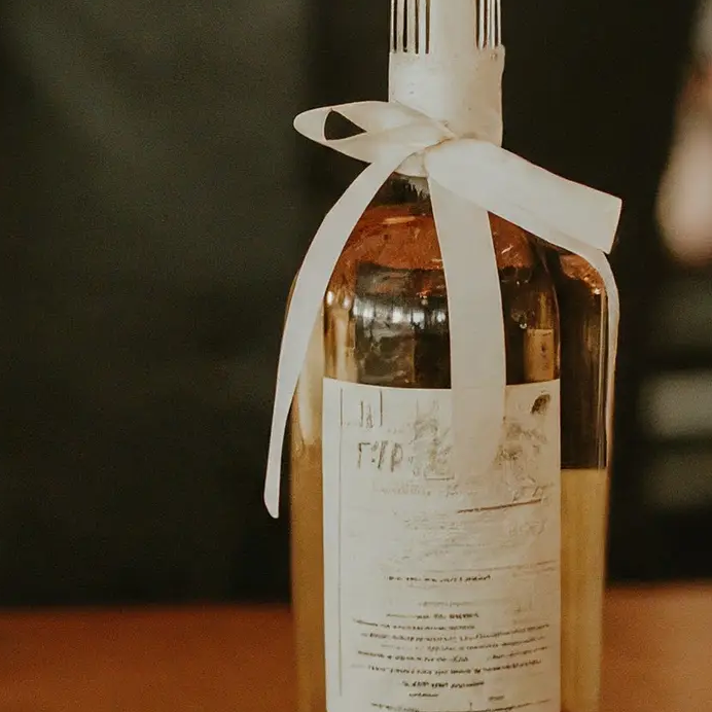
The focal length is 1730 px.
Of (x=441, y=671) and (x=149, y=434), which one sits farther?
(x=149, y=434)

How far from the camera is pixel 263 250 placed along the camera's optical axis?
0.92 m

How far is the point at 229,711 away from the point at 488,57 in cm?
29

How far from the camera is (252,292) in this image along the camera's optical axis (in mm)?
924

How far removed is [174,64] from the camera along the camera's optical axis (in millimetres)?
921

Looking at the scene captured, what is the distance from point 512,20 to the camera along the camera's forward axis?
90 centimetres

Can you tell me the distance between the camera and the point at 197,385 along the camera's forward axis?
942 mm

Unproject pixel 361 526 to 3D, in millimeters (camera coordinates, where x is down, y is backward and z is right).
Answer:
(50, -508, 2)

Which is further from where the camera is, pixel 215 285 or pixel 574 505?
pixel 215 285

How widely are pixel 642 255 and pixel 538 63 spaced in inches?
5.2

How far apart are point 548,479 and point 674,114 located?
1.66 ft

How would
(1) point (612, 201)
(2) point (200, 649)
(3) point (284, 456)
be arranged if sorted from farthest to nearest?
(3) point (284, 456), (2) point (200, 649), (1) point (612, 201)

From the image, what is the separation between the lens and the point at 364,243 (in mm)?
524

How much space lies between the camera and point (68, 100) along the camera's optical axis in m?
0.94

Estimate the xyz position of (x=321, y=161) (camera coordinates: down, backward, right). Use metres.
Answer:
(-0.10, -0.91, -0.02)

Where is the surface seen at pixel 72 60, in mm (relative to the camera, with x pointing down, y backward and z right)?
(-159, -933, -153)

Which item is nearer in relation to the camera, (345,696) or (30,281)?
(345,696)

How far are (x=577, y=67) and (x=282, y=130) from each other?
16cm

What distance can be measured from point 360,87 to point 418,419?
1.43ft

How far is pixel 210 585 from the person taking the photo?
958 mm

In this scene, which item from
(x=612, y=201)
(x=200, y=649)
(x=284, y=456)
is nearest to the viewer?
(x=612, y=201)

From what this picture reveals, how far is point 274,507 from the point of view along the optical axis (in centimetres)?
53

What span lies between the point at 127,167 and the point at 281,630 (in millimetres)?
291
